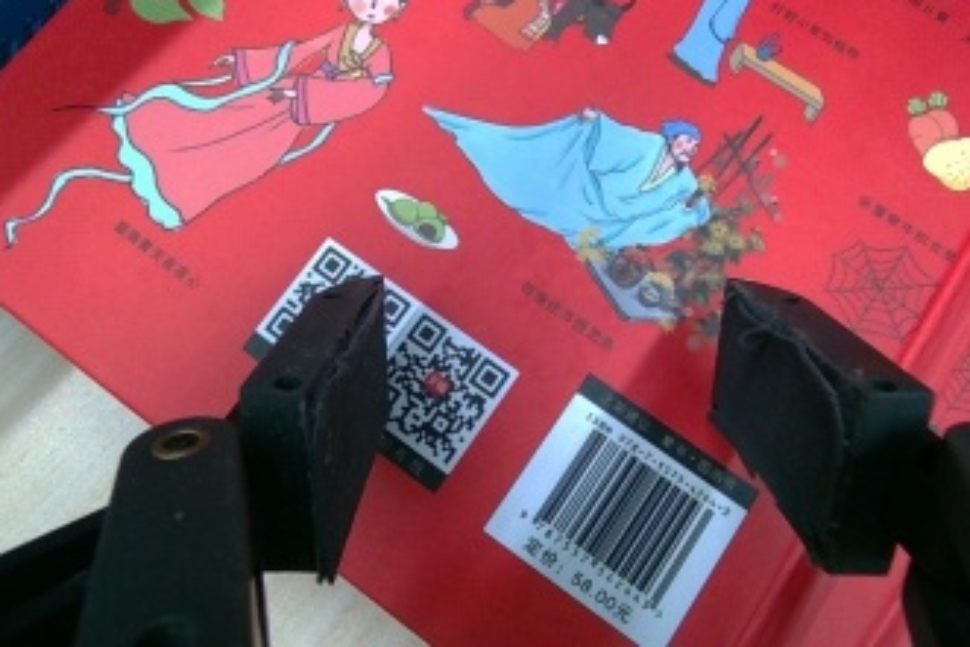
width of the barcode seen at (622, 513), in inches?
0.9 inches
Estimate the camera's range to the barcode seen at (622, 513). In inches, please.
4.1 inches
How far into the scene is the book, counting from the camera, in inches?
4.6 inches
